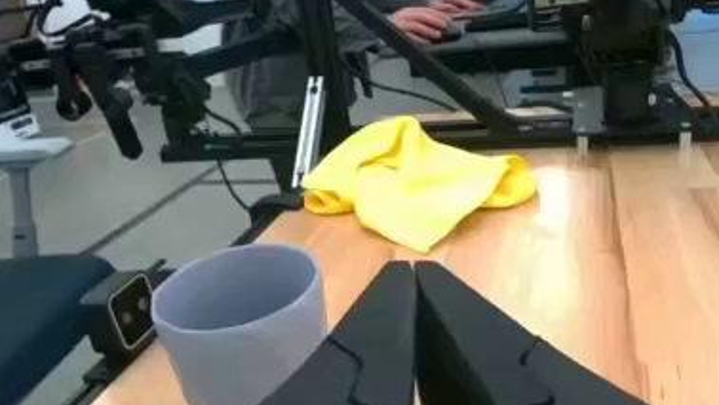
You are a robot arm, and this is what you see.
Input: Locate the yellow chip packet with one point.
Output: Not in view
